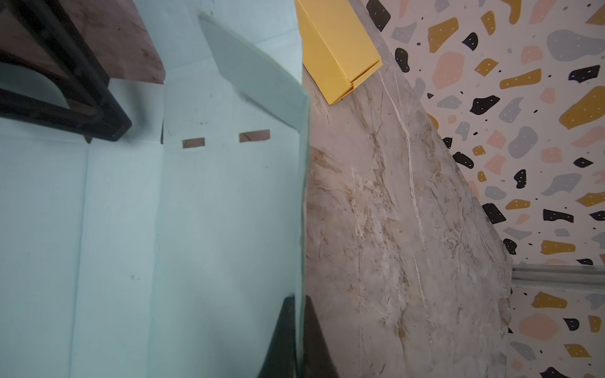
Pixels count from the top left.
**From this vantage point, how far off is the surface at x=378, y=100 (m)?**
Approximately 0.364 m

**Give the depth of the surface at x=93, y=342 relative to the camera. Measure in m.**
Approximately 0.117 m

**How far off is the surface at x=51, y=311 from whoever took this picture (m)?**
Approximately 0.112 m

